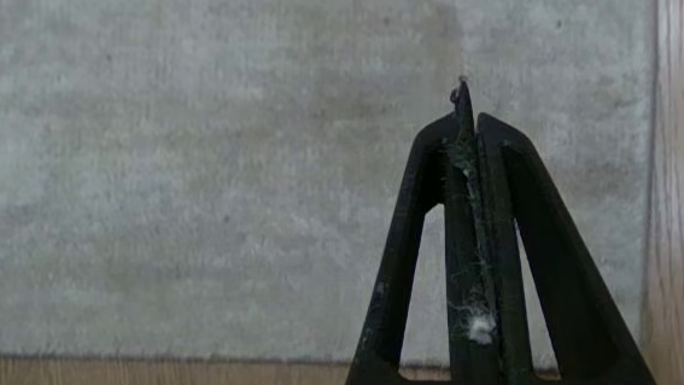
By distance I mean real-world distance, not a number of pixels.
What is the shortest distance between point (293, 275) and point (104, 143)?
7.41 inches

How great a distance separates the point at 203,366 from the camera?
638 mm

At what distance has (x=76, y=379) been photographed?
650mm

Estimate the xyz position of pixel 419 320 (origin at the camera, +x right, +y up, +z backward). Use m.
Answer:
(0.058, -0.096, -0.575)

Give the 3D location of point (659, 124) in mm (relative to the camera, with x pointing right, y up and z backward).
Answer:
(260, 55, -615)

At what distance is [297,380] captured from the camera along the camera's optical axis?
63.2 centimetres

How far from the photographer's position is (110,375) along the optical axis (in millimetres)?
646

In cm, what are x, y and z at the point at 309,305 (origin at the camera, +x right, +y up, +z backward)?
(-2.5, -9.1, -62.5)

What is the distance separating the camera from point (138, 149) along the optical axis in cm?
64.2

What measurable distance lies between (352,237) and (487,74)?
0.17 metres

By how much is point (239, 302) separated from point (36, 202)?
185mm

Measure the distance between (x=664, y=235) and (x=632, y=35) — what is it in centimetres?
16.5

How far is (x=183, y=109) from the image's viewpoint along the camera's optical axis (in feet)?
2.10

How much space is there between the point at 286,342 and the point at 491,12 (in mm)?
312

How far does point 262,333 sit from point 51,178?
21.4cm

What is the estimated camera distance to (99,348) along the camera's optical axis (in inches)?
25.24

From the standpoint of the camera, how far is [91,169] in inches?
25.42

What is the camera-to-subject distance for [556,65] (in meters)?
0.61
